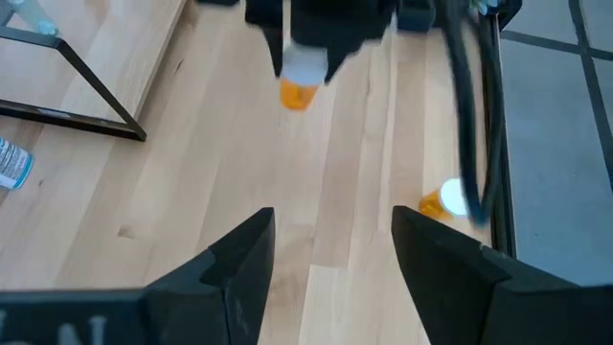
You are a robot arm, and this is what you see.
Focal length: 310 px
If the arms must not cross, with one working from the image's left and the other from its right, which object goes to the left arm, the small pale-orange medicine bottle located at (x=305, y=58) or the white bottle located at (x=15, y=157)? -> The white bottle
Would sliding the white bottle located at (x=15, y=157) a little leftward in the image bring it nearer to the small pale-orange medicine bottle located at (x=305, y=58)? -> No
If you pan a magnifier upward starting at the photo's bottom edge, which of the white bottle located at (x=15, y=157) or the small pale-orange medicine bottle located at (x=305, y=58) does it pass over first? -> The white bottle
